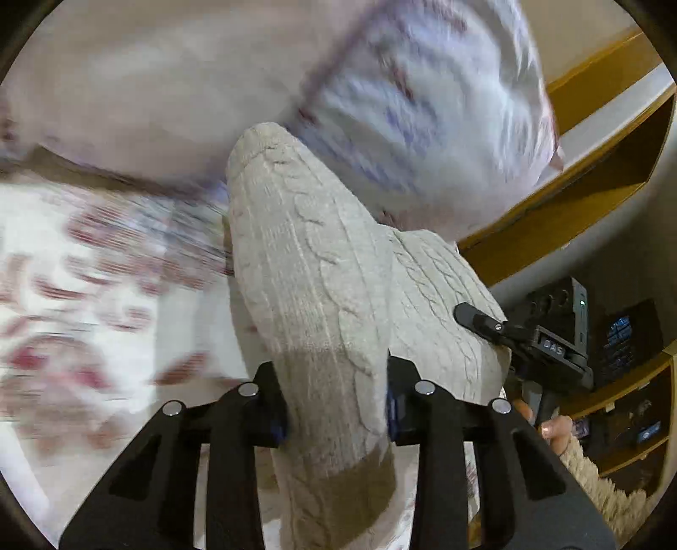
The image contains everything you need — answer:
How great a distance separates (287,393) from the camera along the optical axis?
0.272 ft

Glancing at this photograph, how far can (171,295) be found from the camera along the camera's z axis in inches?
6.48

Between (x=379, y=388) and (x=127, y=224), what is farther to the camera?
(x=127, y=224)

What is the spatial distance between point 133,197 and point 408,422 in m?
0.231

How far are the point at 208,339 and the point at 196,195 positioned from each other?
12.4 cm

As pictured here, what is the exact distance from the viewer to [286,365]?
0.277 ft

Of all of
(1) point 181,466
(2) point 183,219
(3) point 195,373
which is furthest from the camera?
(2) point 183,219

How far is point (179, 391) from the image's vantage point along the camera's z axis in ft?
0.461

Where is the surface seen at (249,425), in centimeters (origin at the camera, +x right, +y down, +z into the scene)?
(-2.7, 3.6, 6.7)

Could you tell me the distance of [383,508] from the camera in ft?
0.254

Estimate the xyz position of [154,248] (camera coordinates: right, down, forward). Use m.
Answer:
(-0.137, -0.029, 0.168)

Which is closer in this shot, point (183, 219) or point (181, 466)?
point (181, 466)

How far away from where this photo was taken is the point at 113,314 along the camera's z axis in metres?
0.131

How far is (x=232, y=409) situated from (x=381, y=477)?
50 millimetres

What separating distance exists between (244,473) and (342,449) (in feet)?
0.115

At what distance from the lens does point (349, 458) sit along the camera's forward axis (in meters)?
0.077

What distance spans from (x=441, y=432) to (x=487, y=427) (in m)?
0.017

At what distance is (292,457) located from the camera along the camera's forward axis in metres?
0.080

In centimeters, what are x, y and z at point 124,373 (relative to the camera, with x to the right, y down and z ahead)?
(-12.8, 4.7, 12.2)

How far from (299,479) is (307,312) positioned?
0.182 ft

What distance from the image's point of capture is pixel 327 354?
8.2 cm

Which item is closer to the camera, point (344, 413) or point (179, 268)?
point (344, 413)

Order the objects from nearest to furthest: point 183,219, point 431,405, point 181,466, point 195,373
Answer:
1. point 181,466
2. point 431,405
3. point 195,373
4. point 183,219
